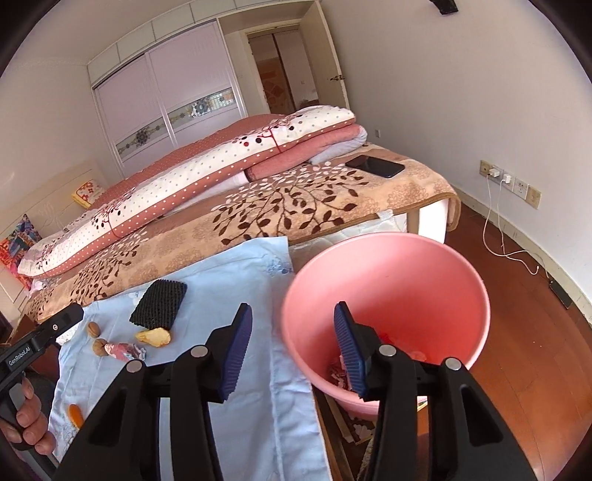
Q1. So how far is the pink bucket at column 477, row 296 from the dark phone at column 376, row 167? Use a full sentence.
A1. A straight line from the pink bucket at column 477, row 296 to the dark phone at column 376, row 167 would be 16.3 inches long.

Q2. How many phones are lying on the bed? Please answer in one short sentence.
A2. There is one phone lying on the bed.

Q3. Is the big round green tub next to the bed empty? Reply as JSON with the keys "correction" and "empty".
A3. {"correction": "The tub is pink, not green.", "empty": false}

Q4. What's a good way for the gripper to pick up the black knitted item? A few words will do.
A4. Pinch a fold and lift.

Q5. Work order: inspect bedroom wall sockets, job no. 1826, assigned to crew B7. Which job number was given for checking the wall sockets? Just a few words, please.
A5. Job no. 1826

